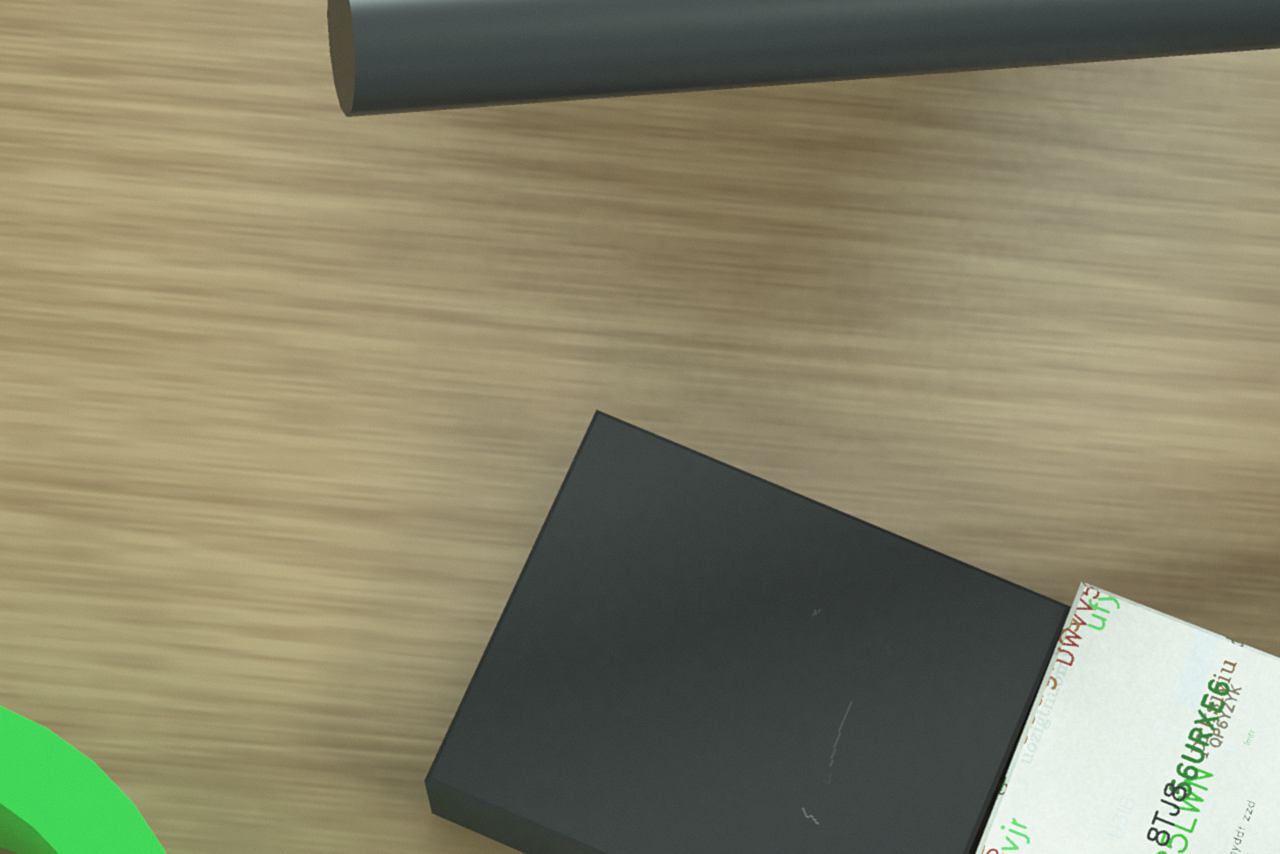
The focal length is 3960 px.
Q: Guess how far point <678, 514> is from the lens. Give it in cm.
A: Looks like 63.4 centimeters.
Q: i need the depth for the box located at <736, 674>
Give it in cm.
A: Depth: 62.6 centimeters.
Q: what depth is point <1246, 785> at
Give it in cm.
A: Close to 61.8 centimeters.
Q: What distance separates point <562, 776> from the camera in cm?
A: I'd estimate 62.1 centimeters.
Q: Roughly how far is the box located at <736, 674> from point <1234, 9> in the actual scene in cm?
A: 13.7 centimeters or so.
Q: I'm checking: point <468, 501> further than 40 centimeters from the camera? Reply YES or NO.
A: YES
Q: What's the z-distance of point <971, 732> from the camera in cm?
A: It's 62.3 centimeters away.
